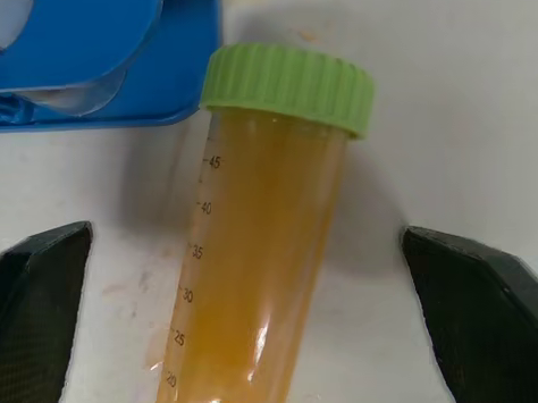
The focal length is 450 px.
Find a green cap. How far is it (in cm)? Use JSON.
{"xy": [313, 86], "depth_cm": 8.1}
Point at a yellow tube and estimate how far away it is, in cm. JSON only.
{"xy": [272, 166], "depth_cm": 8.4}
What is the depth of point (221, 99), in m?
0.085
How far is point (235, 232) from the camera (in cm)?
8.7
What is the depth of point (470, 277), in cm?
7.5
